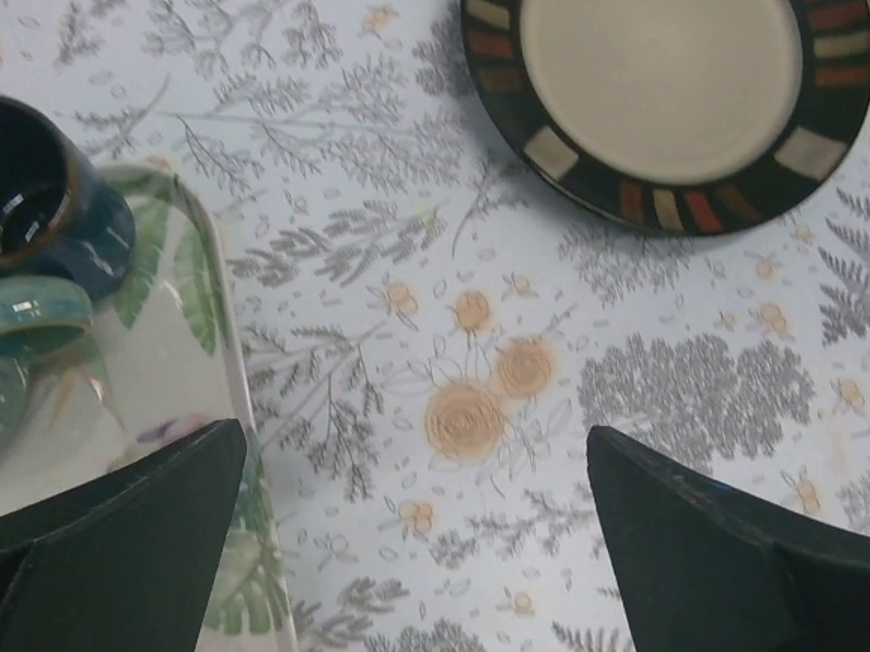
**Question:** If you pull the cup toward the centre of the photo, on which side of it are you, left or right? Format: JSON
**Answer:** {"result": "right"}

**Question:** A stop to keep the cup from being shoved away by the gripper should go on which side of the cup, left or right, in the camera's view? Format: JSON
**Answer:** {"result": "left"}

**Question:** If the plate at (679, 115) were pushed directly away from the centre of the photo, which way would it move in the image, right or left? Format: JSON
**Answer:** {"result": "right"}

